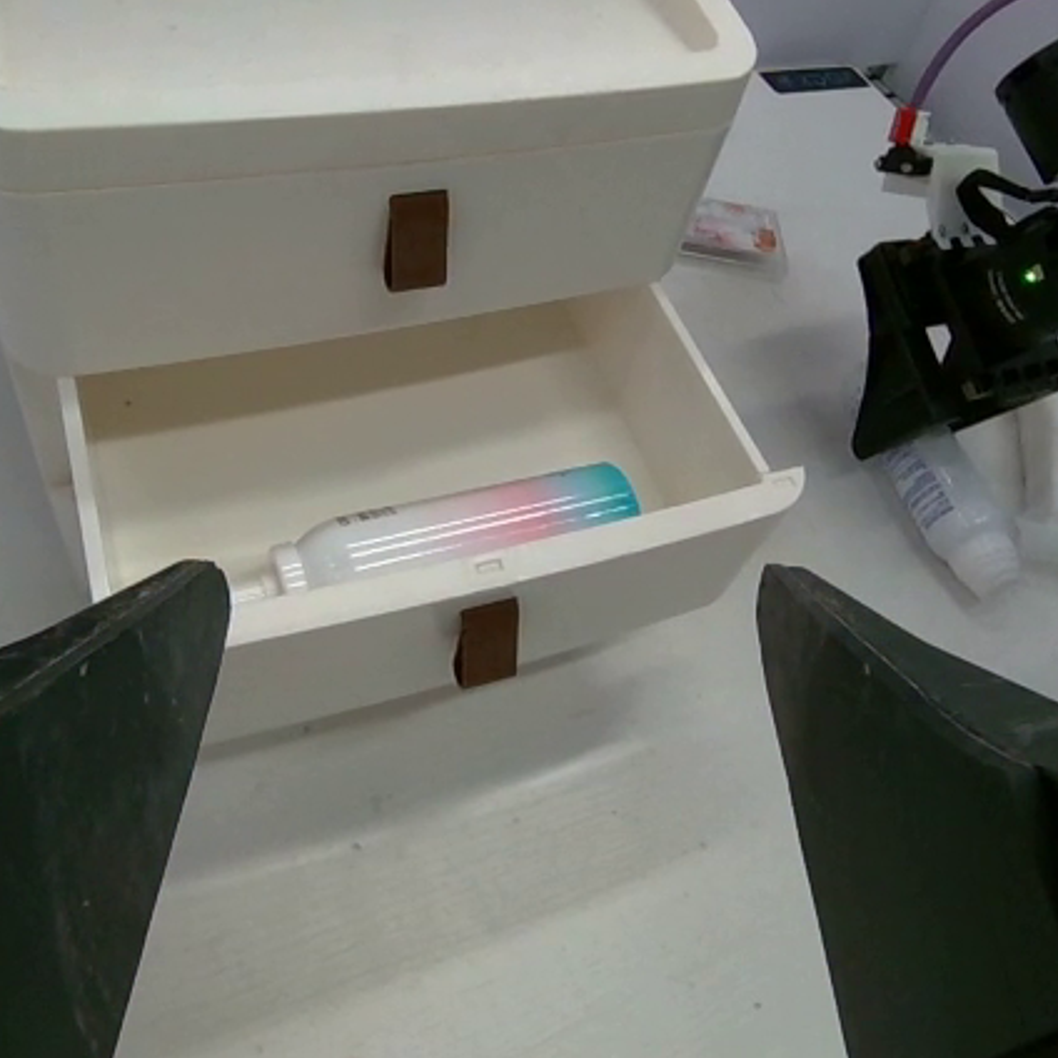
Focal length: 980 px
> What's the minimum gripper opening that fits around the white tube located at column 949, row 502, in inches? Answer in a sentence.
The white tube located at column 949, row 502 measures 1.7 inches across.
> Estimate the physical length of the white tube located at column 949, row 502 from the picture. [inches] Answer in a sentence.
Physically, the white tube located at column 949, row 502 is about 3.6 inches in length.
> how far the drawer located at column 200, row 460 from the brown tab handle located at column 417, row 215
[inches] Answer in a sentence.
Going straight from the drawer located at column 200, row 460 to the brown tab handle located at column 417, row 215 covers 5.8 inches.
